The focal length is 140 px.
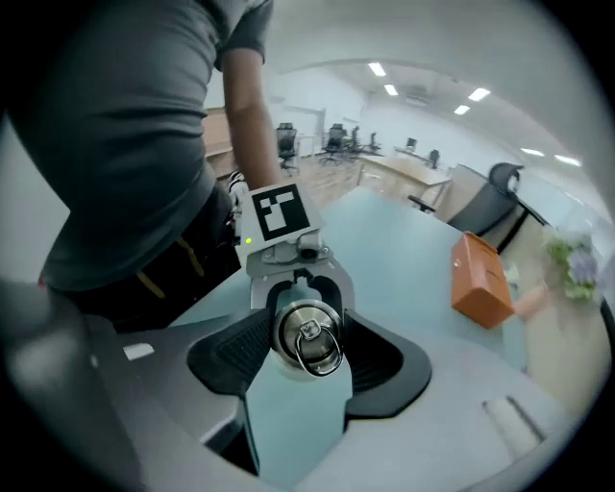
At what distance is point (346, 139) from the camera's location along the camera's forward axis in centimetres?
388.9

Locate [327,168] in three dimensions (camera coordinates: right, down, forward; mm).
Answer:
(479, -1845, 3490)

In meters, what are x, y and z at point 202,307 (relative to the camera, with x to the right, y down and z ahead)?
(-0.186, 0.117, 0.207)

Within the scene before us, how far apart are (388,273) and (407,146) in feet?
18.143

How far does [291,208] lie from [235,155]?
189 mm

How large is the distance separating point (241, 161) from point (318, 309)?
0.881 feet

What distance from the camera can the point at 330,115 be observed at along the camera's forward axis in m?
3.523

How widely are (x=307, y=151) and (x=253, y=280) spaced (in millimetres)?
4436

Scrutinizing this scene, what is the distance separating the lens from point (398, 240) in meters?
0.387

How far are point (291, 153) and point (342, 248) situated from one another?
3280 mm

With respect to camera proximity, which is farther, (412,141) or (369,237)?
(412,141)

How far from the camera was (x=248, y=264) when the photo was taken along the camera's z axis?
157 millimetres

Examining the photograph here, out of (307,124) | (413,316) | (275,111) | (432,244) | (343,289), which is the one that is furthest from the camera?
(307,124)

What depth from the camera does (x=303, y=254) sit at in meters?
0.155

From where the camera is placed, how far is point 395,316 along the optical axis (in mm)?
227

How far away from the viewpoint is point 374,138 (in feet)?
14.235

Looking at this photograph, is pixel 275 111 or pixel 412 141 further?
pixel 412 141

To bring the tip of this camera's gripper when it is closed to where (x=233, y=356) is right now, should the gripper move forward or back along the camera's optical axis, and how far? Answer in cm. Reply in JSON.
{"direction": "back", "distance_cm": 5.5}

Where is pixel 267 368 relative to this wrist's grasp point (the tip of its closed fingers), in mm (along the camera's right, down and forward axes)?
(-51, 128, 54)

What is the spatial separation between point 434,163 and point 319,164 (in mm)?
3535

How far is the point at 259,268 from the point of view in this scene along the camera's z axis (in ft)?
0.516

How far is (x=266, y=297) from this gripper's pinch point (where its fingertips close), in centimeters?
6.0

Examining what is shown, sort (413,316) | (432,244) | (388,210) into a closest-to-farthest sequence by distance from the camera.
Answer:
(413,316) → (432,244) → (388,210)

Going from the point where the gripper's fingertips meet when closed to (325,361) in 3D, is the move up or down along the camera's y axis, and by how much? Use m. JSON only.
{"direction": "down", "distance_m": 0.042}

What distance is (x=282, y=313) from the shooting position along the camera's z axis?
0.327 ft

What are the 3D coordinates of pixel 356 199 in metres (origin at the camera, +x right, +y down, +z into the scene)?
(0.197, -0.166, 0.560)

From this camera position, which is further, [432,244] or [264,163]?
[432,244]
